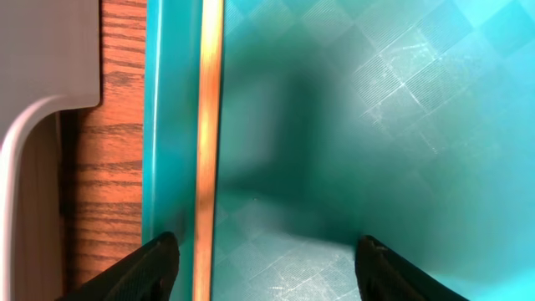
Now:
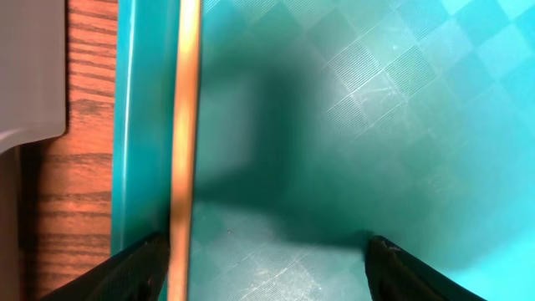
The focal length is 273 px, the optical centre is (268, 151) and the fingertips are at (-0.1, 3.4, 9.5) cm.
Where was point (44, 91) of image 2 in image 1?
[82, 63]
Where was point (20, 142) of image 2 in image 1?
[60, 108]
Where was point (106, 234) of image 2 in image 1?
[138, 204]
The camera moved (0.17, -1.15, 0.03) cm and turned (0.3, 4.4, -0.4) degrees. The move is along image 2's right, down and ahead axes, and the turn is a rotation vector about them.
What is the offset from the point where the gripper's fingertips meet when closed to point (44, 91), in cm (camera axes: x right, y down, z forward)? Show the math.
Match in image 1: (82, 63)
Lens distortion: small
Corrected for the turn = (82, 63) rotated by (-0.3, -4.4, 0.4) degrees = (51, 58)
Parallax in y = 58 - 91 = -33 px
Pixels from centre = 58 - 151 = -93 px
Depth = (focal length * move down - pixels from centre * move ahead) / parallax = (273 * (-1.15) - (-93) * 0.03) / (-33) = (-313.95 - (-2.79)) / (-33) = -311.16 / (-33) = 9.4 cm
Right of the camera ~ -7.9 cm
Down from the camera ~ -2.1 cm
From the fingertips = (right, down, depth) - fingertips = (-7.9, -2.1, 9.4) - (-0.1, 3.4, 9.5) = (-7.8, -5.5, -0.1) cm
Between the fingers? no
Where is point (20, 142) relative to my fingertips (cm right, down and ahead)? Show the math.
Match in image 1: (60, 108)
Lens distortion: small
Corrected for the turn = (60, 108) rotated by (-0.3, -4.4, 0.4) degrees = (25, 105)
Parallax in y = 105 - 142 = -37 px
Pixels from centre = 105 - 151 = -46 px
Depth = (focal length * move down - pixels from centre * move ahead) / parallax = (273 * (-1.15) - (-46) * 0.03) / (-37) = (-313.95 - (-1.38)) / (-37) = -312.57 / (-37) = 8.4 cm
Right of the camera = (x - centre x) * depth / focal length = (20 - 268) * 8.4 / 273 = -7.6 cm
Down from the camera = (y - centre y) * depth / focal length = (142 - 151) * 8.4 / 273 = -0.3 cm
From the fingertips = (right, down, depth) - fingertips = (-7.6, -0.3, 8.4) - (-0.1, 3.4, 9.5) = (-7.5, -3.7, -1.1) cm
Between the fingers? no
